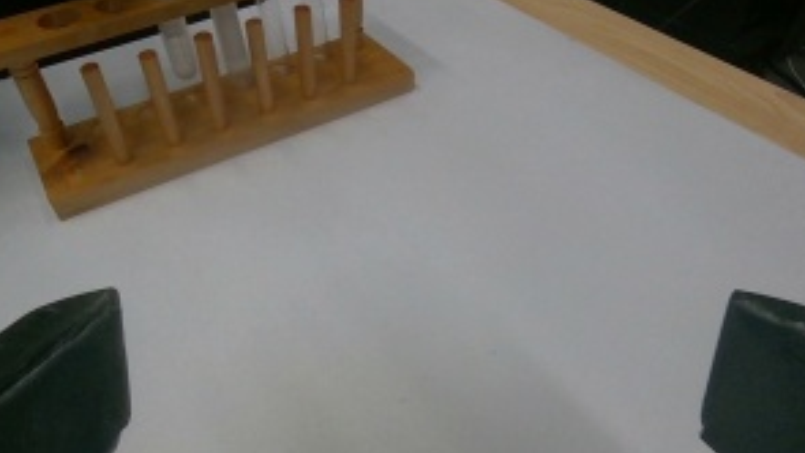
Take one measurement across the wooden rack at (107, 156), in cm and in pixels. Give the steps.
Actual size: about 20.2 cm
Opposite edges: (35, 118), (361, 29)
Apparent size = sqrt((361 - 35)^2 + (118 - 29)^2) = 338 px
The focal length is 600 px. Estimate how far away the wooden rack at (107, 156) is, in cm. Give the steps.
Distance from the camera = focal length * actual size / apparent size = 600 * 20.2 / 338 = 35.9 cm
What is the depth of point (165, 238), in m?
0.32
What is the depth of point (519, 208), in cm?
32.5
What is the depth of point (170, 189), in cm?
34.6
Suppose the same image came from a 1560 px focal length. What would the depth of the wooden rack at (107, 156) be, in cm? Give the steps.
Distance from the camera = focal length * actual size / apparent size = 1560 * 20.2 / 338 = 93.2 cm
